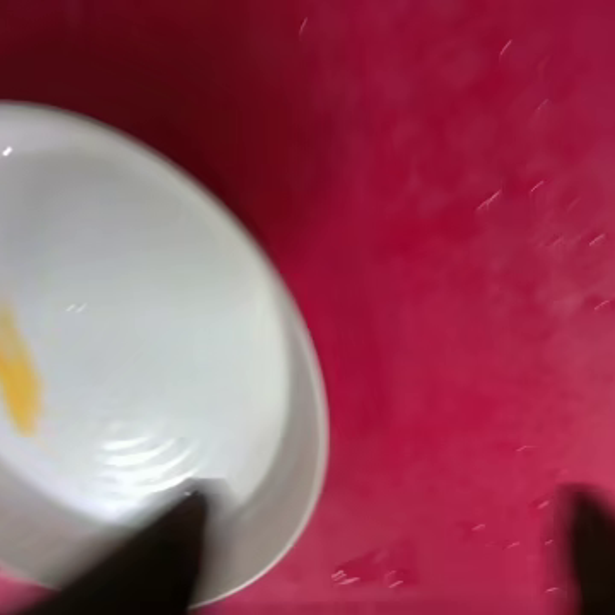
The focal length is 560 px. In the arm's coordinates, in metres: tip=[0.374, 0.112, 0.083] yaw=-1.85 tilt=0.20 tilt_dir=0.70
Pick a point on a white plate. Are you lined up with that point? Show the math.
White plate: pixel (16, 212)
Where the gripper would land: (431, 329)
Offset right in the picture: about -0.142 m
Offset up in the picture: about 0.034 m
Picture right, in the arm's axes = (cos(yaw), sin(yaw)) = (cos(-1.85), sin(-1.85)) = (-0.276, -0.961)
Picture up, in the arm's axes = (-sin(yaw), cos(yaw)) = (0.961, -0.276)
Move = offset right * picture right + offset up * picture up = -0.142 * (-0.276, -0.961) + 0.034 * (0.961, -0.276) = (0.072, 0.127) m
Goal = tip + move = (0.374, 0.112) + (0.072, 0.127) = (0.446, 0.239) m
Distance to move = sqrt(0.072^2 + 0.127^2) = 0.146 m
Lined up (within 0.02 m)? 0.146 >= 0.02, so no
